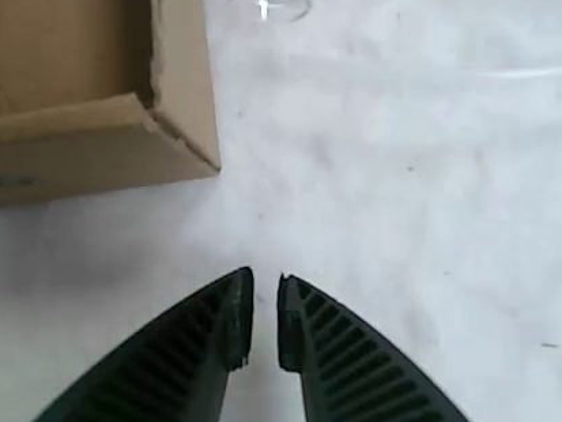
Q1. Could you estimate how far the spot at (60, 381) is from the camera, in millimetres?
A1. about 171 mm

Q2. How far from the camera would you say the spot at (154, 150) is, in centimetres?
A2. about 12.6 cm

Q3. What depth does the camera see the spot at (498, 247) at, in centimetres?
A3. about 16.1 cm

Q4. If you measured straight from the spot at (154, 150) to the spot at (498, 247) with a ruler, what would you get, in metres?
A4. about 0.092 m

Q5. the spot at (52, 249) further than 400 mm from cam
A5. no

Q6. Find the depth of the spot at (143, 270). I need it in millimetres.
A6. about 173 mm

